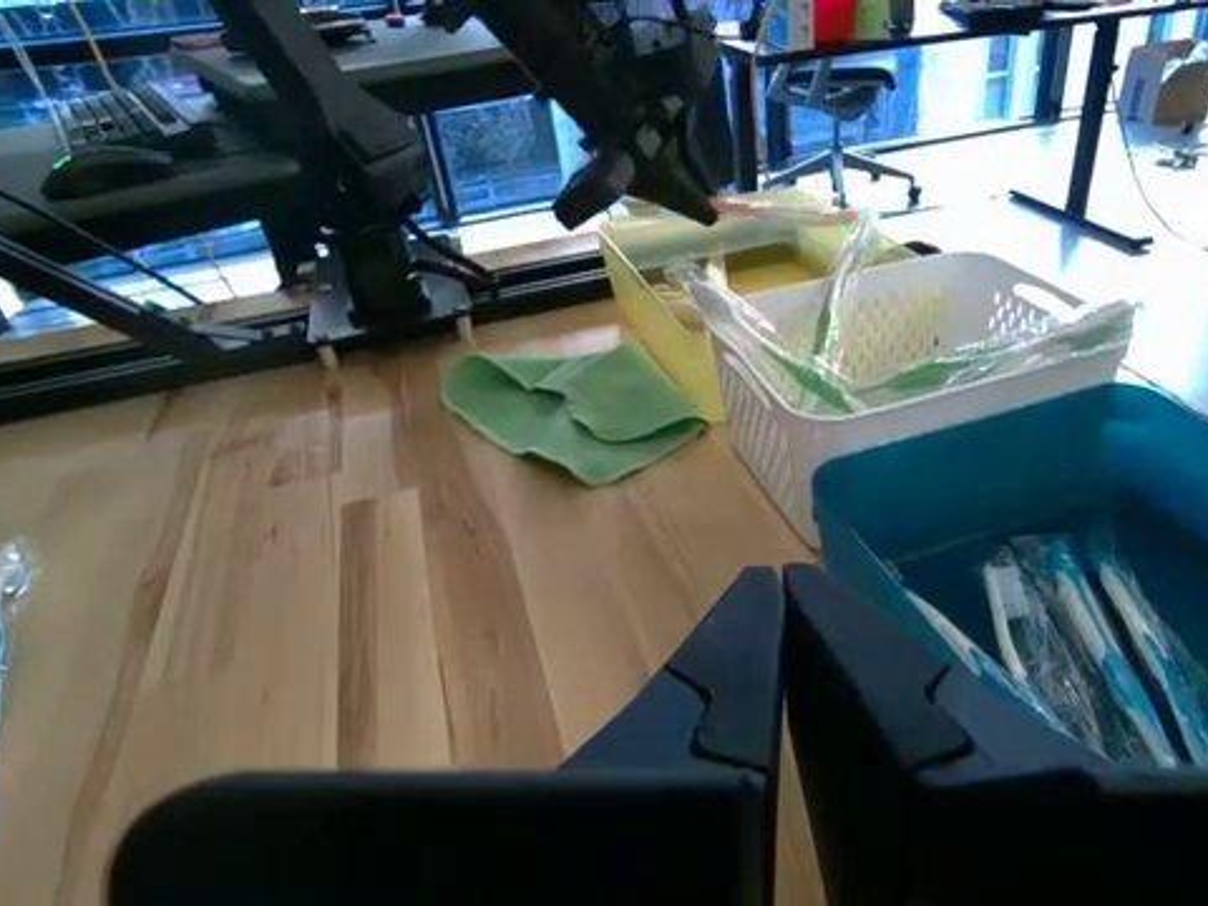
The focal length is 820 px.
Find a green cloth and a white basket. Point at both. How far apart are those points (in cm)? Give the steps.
Green cloth: at (592, 413), depth ≈ 52.6 cm
White basket: at (957, 298), depth ≈ 51.9 cm
Offset in the image plane ≈ 24.5 cm
Depth offset = 52.6 - 51.9 = 0.7 cm
Distance = sqrt(offset in the image plane^2 + depth offset^2) = sqrt(24.5^2 + 0.7^2) = 24.5 cm
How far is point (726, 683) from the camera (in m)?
0.071
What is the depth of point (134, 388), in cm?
61.2
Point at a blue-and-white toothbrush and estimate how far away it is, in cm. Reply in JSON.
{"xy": [11, 567], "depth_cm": 43.3}
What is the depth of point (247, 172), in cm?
93.4
